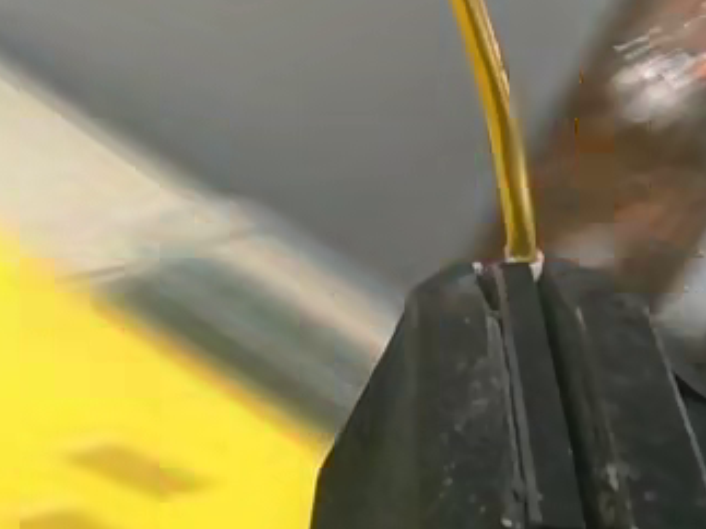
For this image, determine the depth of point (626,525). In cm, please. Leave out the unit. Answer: 5.6
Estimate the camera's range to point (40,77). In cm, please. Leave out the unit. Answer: 81.9
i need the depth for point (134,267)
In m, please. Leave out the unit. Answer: 0.543
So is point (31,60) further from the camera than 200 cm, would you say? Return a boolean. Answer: false
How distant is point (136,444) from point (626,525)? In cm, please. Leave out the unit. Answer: 34.4
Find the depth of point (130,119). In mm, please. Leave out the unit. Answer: 872
